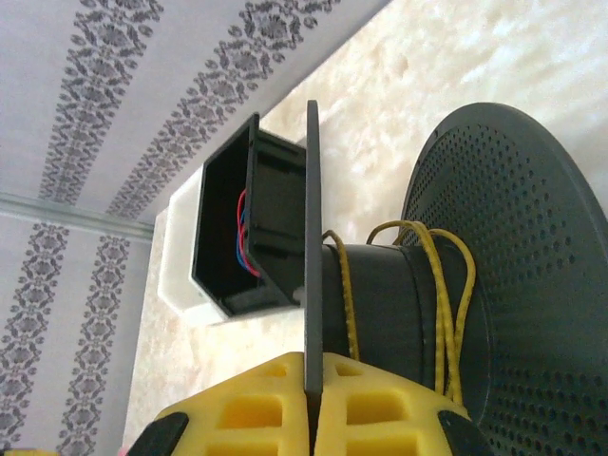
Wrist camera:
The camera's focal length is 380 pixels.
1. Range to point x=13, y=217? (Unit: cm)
79.4 cm
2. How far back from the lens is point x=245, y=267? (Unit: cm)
41.9 cm
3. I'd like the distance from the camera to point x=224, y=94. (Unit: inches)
19.3 in
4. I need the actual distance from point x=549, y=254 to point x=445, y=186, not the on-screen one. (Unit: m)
0.073 m
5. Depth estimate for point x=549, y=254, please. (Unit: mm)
121 mm
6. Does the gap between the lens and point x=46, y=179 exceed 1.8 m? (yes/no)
No
